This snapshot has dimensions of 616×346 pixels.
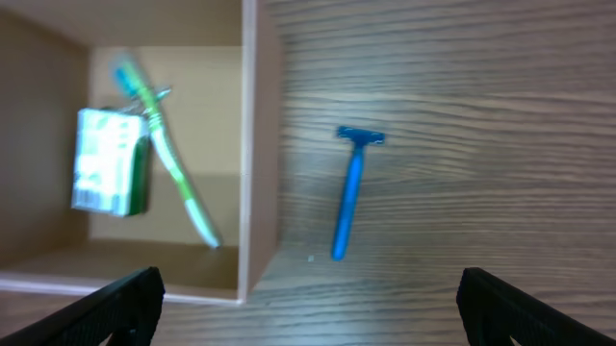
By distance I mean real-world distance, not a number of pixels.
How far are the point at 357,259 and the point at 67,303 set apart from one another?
0.945ft

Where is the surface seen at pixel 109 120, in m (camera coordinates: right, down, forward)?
(-0.168, -0.043, 0.265)

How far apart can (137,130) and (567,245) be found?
14.87 inches

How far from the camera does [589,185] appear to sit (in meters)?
0.258

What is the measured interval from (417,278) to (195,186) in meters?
0.216

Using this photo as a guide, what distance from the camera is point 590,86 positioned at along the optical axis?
0.254 meters

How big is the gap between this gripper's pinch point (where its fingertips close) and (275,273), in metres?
0.202

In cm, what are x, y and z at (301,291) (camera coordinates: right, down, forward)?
(-0.3, 11.0, 28.4)

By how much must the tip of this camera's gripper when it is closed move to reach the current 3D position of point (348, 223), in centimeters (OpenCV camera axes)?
(3.7, 0.9, 17.1)

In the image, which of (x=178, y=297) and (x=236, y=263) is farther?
(x=236, y=263)

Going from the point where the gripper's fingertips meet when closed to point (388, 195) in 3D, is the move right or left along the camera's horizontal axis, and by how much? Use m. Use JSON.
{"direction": "right", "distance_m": 0.073}

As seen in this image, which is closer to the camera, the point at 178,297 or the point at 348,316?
the point at 178,297

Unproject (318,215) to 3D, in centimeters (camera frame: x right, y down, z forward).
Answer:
(1.2, 4.0, 28.0)

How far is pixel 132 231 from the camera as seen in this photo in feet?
0.969

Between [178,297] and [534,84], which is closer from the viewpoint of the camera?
[178,297]

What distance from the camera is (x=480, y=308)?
82mm

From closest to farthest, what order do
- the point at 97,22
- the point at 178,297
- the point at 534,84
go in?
the point at 178,297
the point at 97,22
the point at 534,84

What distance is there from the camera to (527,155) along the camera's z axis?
10.28 inches

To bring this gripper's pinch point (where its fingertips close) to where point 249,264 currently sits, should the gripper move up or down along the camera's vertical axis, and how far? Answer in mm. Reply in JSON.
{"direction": "down", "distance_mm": 20}

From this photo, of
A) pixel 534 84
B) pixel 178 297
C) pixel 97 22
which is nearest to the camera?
pixel 178 297

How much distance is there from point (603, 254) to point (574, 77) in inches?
5.90

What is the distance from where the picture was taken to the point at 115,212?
268 mm

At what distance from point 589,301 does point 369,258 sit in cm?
18.7

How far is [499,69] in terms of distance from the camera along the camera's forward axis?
0.260m

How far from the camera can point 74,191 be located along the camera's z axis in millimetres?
279

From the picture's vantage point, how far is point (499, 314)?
7.4 centimetres

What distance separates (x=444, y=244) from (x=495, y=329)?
0.208 m
